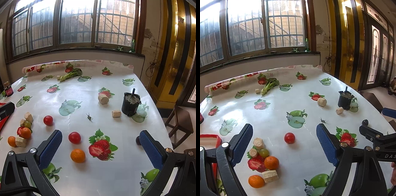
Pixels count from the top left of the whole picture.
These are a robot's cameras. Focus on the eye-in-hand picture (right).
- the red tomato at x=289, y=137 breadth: 3.1 cm
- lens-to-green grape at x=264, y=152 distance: 21.5 cm
